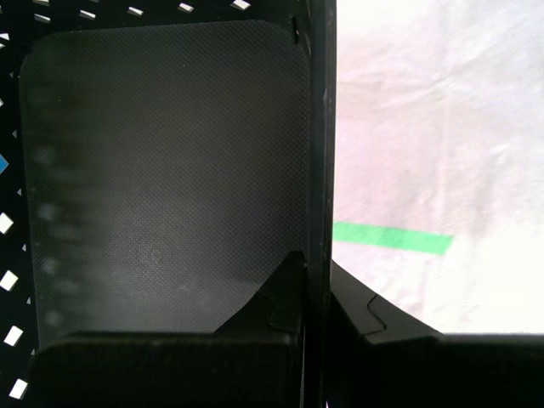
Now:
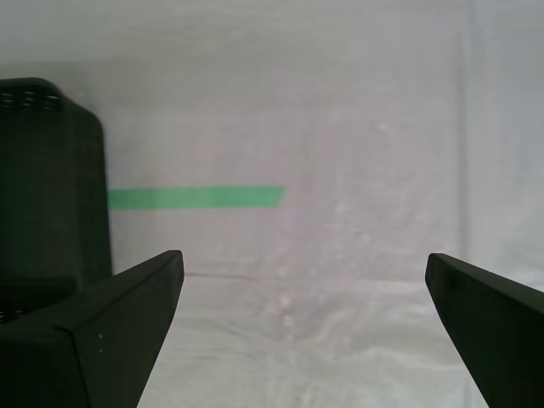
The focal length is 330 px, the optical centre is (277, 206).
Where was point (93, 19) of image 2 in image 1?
hidden
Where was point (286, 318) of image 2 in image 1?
hidden
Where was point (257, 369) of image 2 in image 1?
out of view
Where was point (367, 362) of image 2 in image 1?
out of view
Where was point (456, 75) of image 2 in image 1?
out of view
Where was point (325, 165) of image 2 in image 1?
[495, 221]
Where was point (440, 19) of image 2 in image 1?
out of view
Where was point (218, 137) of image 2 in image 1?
[391, 182]
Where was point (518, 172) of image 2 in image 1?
out of view
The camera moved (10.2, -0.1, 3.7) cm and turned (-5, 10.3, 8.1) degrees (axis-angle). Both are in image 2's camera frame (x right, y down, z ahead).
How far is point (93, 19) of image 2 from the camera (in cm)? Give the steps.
Match in image 1: hidden, so can't triangulate
Depth by eye ≈ 29.5 cm
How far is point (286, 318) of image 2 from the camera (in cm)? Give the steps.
Match in image 1: hidden, so can't triangulate
Depth by eye ≈ 29.6 cm
